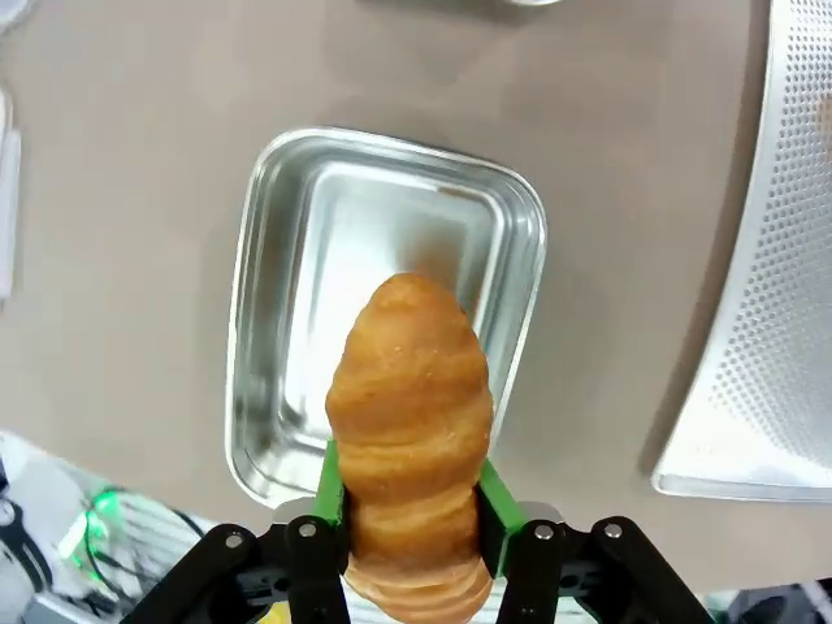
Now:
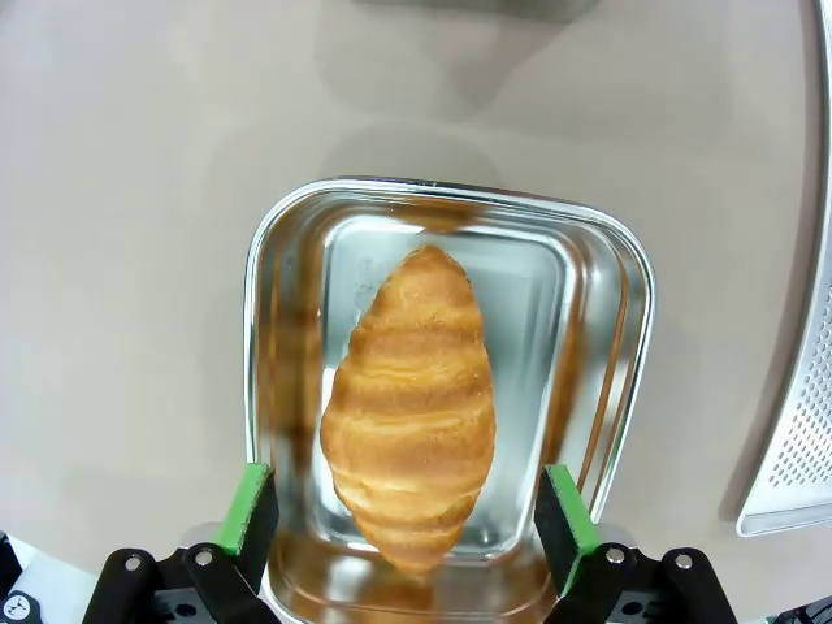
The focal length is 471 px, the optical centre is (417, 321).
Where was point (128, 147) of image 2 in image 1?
[166, 92]
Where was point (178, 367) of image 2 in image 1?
[182, 273]
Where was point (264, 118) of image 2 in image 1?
[277, 81]
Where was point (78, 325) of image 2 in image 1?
[102, 234]
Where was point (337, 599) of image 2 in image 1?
[285, 481]
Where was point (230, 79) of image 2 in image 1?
[255, 48]
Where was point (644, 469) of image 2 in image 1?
[563, 408]
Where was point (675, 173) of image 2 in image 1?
[602, 154]
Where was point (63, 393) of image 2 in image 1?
[77, 293]
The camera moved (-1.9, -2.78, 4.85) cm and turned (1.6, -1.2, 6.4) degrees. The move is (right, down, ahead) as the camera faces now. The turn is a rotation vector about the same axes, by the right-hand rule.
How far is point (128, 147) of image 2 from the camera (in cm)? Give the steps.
In image 1: (166, 92)
Lens distortion: too large to triangulate
Depth ≈ 17.6 cm
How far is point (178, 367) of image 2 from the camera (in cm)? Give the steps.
In image 1: (182, 273)
Lens distortion: too large to triangulate
Depth ≈ 20.5 cm
